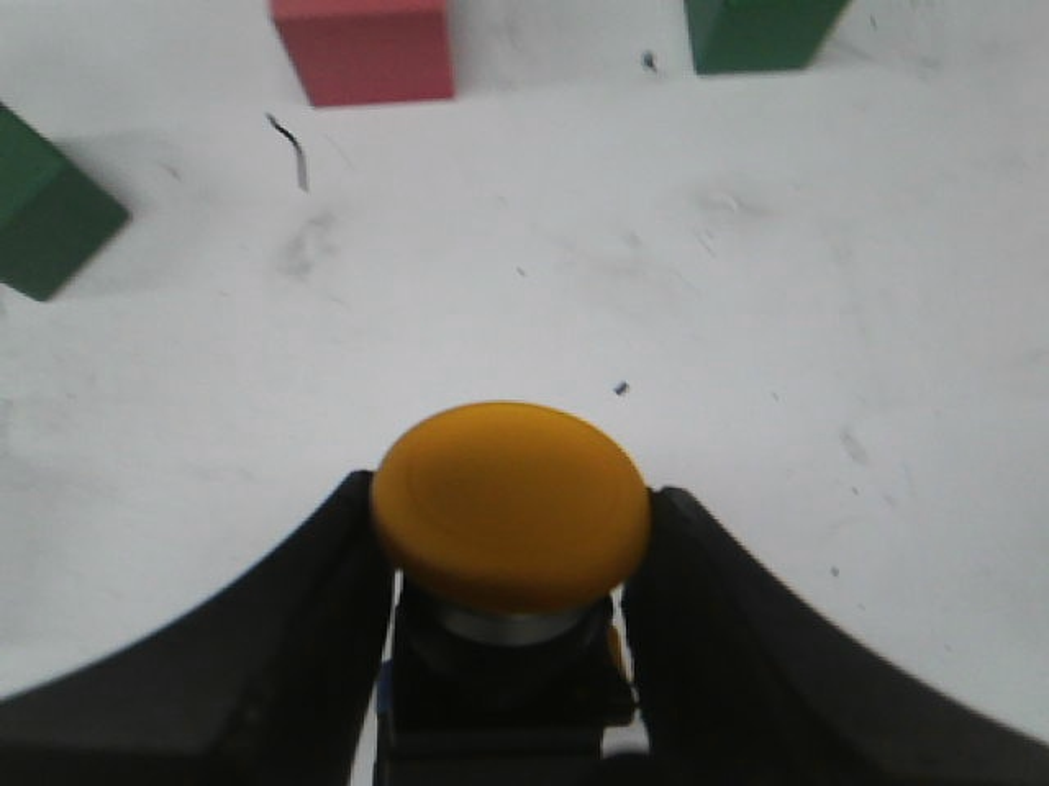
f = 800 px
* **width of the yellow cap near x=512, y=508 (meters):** 0.04
